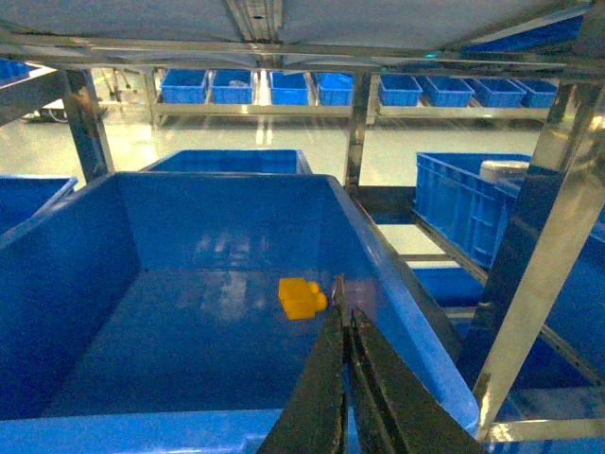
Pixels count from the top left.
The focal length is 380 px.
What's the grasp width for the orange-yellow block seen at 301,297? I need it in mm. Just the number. 66
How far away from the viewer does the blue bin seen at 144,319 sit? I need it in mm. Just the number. 527
